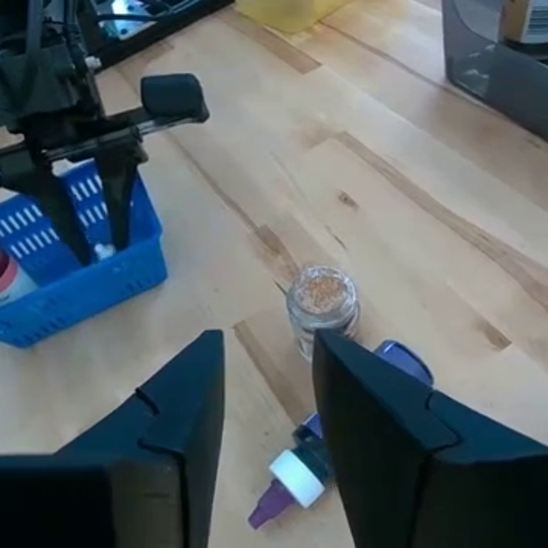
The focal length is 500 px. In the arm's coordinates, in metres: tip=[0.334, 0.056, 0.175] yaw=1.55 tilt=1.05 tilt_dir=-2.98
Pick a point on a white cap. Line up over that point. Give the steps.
White cap: at (289, 471)
Going straight down, the gripper lands at: (365, 525)
Offset right in the picture ≈ -0.030 m
Offset up in the picture ≈ 0.020 m
Picture right, in the arm's axes = (cos(yaw), sin(yaw)) = (cos(1.55), sin(1.55)) = (0.021, 1.000)
Picture up, in the arm's axes = (-sin(yaw), cos(yaw)) = (-1.000, 0.021)
Move = offset right · picture right + offset up · picture up = -0.030 · (0.021, 1.000) + 0.020 · (-1.000, 0.021) = (-0.021, -0.030) m
Goal = tip + move = (0.334, 0.056) + (-0.021, -0.030) = (0.313, 0.026) m
Distance to move = √((-0.021)² + (-0.030)²) = 0.037 m
Lined up before moving (within 0.02 m)? 0.037 ≥ 0.02, so no
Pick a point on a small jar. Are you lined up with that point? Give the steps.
Small jar: at (320, 297)
Going straight down, the gripper lands at: (365, 525)
Offset right in the picture ≈ -0.002 m
Offset up in the picture ≈ 0.101 m
Picture right, in the arm's axes = (cos(yaw), sin(yaw)) = (cos(1.55), sin(1.55)) = (0.021, 1.000)
Picture up, in the arm's axes = (-sin(yaw), cos(yaw)) = (-1.000, 0.021)
Move = offset right · picture right + offset up · picture up = -0.002 · (0.021, 1.000) + 0.101 · (-1.000, 0.021) = (-0.101, 0.000) m
Goal = tip + move = (0.334, 0.056) + (-0.101, 0.000) = (0.233, 0.056) m
Distance to move = √((-0.101)² + 0.000²) = 0.101 m
Lined up (within 0.02 m)? 0.101 ≥ 0.02, so no
